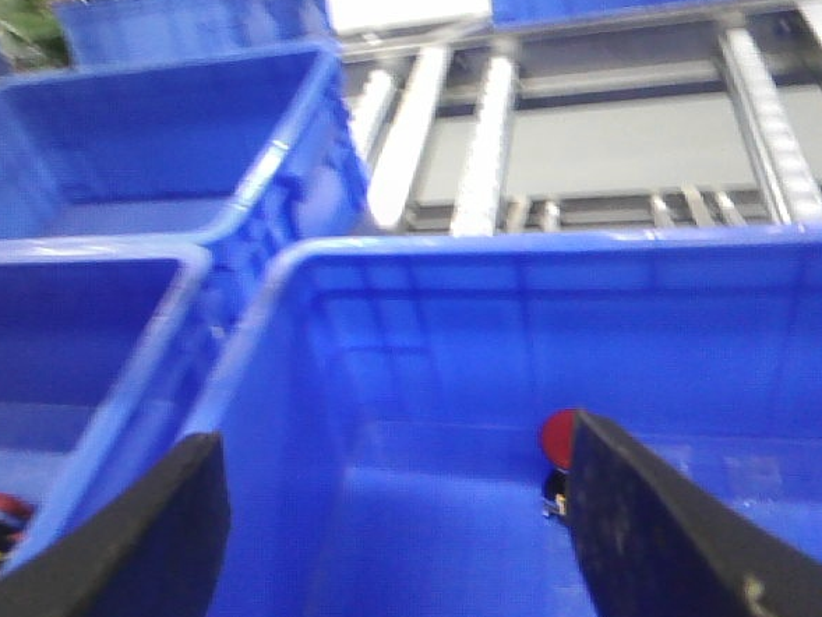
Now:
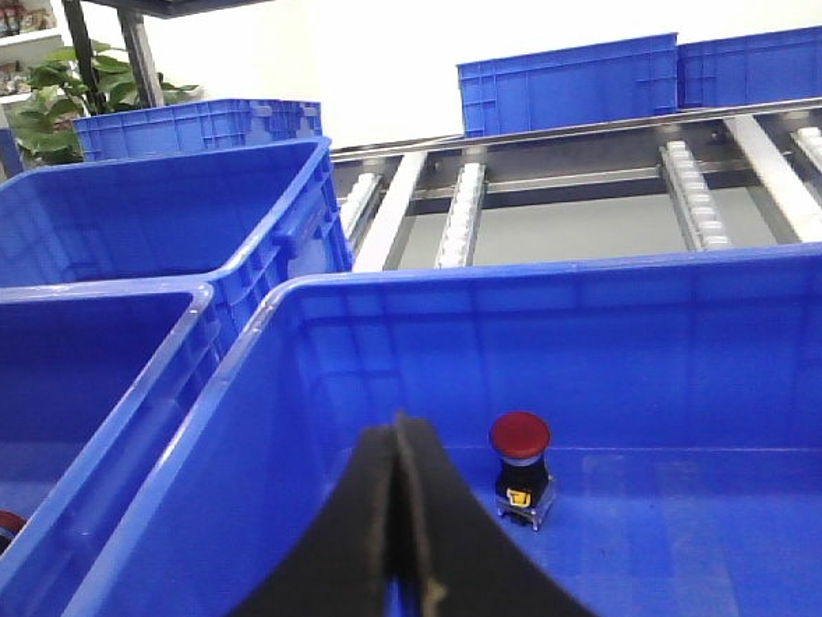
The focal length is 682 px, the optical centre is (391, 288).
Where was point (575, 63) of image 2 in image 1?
out of view
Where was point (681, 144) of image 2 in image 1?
[745, 35]
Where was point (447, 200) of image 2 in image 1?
[472, 101]
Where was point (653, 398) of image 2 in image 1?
[731, 386]
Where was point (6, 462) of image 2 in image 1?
[0, 429]
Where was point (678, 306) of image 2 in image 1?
[779, 289]
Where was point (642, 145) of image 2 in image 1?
[697, 34]
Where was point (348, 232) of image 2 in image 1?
[364, 147]
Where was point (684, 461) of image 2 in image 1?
[760, 453]
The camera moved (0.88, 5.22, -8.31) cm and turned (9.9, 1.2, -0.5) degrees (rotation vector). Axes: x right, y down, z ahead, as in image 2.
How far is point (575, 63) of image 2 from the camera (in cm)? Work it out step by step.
Match in image 1: out of view, so can't triangulate
Estimated depth ≈ 131.5 cm
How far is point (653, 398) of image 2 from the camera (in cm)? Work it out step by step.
Match in image 1: (731, 386)
Lens distortion: small
Corrected for the turn = (731, 386) rotated by (-9.9, -1.2, 0.5) degrees = (725, 512)
Parallax in y = 512 - 398 = 114 px
Pixels from centre = 512 - 288 = 224 px
Depth = (focal length · move down - pixels from centre · move ahead) / parallax = (682 · 5.22 - 224 · (-8.31)) / 114 = (3560.04 - (-1861.44)) / 114 = 5421.48 / 114 = 47.6 cm
